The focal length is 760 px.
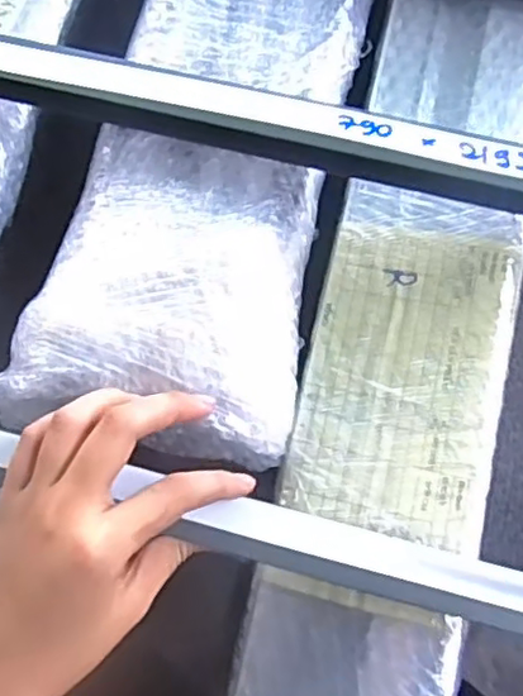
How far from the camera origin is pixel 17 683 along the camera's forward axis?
30.3cm

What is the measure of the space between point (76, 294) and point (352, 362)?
148 mm

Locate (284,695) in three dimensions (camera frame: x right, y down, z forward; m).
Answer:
(0.010, 0.165, 0.366)

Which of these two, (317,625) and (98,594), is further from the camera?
(317,625)

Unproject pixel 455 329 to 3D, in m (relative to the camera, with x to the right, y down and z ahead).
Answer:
(0.099, -0.010, 0.399)

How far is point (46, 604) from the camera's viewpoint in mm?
300

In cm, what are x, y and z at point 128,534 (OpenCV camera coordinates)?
(-5.4, 7.4, 30.1)

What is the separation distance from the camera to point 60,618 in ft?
0.995

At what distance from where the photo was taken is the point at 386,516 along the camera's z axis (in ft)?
1.239

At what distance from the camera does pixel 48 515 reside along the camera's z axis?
1.001 feet

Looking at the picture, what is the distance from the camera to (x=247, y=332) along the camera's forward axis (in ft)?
1.250

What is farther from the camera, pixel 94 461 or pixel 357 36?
pixel 357 36

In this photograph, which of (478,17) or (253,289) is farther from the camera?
(478,17)

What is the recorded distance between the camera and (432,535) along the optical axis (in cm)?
37.4

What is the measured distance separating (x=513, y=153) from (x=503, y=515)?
21.2 centimetres

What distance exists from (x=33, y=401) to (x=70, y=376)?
26mm

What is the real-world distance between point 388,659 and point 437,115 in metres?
0.293

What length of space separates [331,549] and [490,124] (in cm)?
24.7

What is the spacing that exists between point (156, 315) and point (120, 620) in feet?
0.461

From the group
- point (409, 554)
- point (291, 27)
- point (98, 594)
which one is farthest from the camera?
point (291, 27)

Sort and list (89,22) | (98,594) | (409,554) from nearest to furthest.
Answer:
1. (98,594)
2. (409,554)
3. (89,22)

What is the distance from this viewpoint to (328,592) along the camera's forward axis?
0.372 meters

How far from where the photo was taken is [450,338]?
0.398 meters
